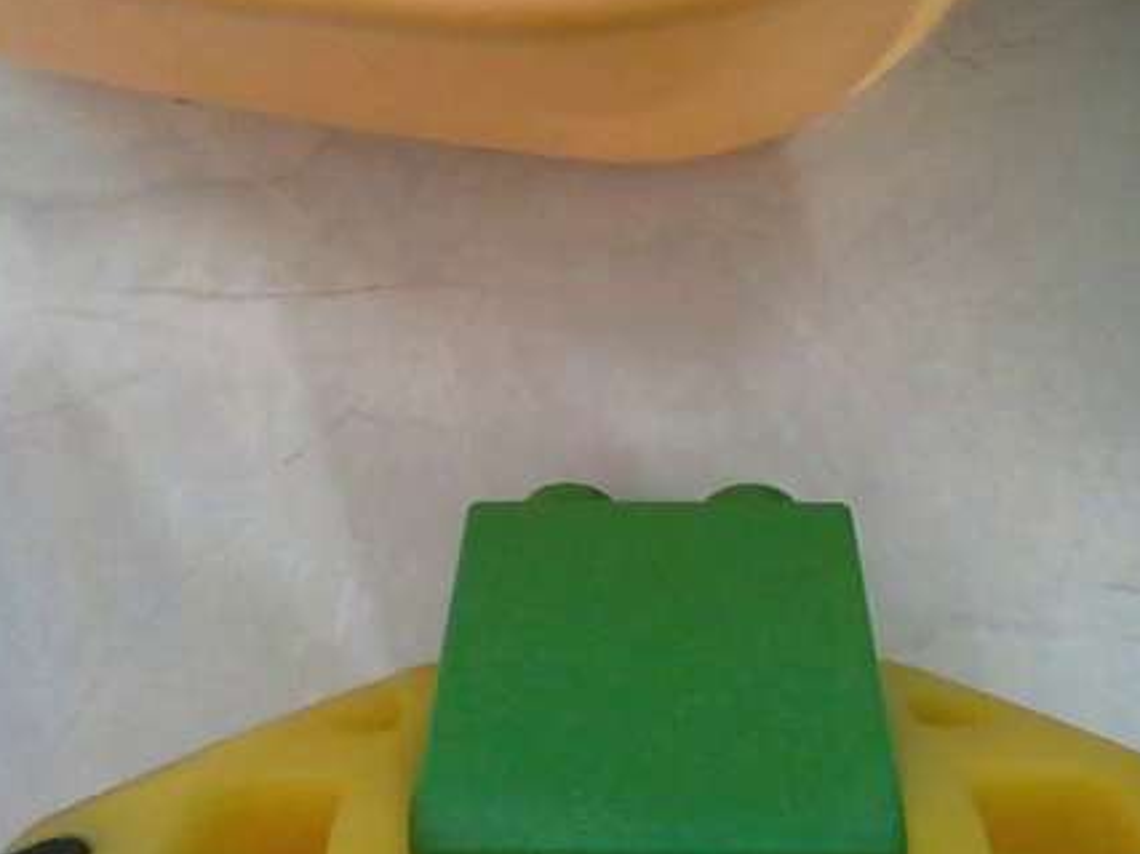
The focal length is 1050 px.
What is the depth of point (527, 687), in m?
0.068
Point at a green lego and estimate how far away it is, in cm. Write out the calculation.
Position in the image: (652, 687)
Opposite edges: (428, 725), (887, 725)
Apparent size = 887 - 428 = 459 px
Actual size ~ 2.9 cm
Depth = focal length * actual size / apparent size = 1050 * 2.9 / 459 = 6.6 cm
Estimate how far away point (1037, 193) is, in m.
0.115
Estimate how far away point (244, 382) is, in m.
0.120
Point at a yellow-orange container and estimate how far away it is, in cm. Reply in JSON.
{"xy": [492, 6], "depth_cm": 5.4}
